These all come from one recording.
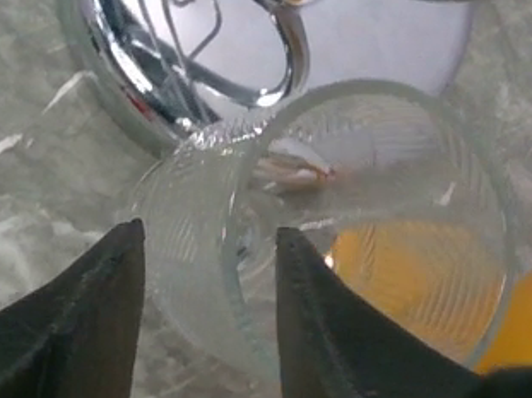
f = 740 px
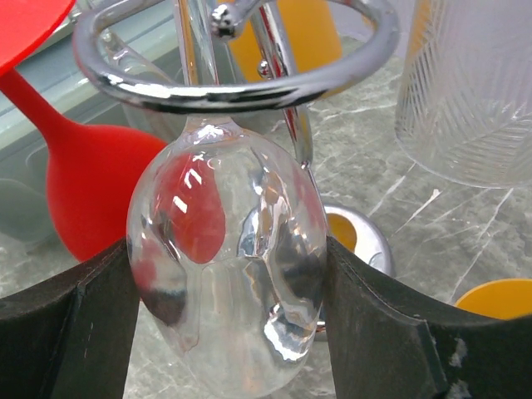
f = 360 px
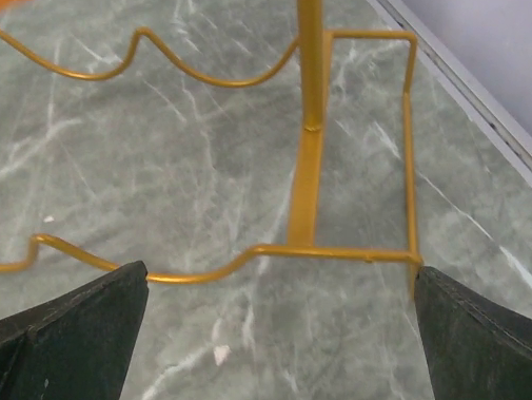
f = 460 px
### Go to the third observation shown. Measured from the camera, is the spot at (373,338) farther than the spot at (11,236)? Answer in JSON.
{"estimate": false}

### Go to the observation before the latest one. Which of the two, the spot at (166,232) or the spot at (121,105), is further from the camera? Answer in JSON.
{"estimate": "spot at (121,105)"}

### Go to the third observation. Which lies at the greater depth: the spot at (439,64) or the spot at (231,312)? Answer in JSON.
{"estimate": "spot at (439,64)"}

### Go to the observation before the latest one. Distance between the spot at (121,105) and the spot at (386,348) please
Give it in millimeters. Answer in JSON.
{"estimate_mm": 386}

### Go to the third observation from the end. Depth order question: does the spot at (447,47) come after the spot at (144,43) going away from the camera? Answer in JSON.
{"estimate": true}

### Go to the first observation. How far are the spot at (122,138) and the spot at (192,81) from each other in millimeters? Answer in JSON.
{"estimate_mm": 30}

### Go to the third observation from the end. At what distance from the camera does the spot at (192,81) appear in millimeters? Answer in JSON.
{"estimate_mm": 242}

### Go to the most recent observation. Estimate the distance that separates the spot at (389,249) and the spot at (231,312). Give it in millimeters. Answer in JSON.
{"estimate_mm": 90}

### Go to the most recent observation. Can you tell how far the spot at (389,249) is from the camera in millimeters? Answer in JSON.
{"estimate_mm": 241}

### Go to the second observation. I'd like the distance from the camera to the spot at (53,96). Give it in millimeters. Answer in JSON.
{"estimate_mm": 378}

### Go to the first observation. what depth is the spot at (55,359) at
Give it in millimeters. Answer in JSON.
{"estimate_mm": 83}

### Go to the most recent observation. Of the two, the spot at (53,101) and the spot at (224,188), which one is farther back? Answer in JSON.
{"estimate": "spot at (53,101)"}

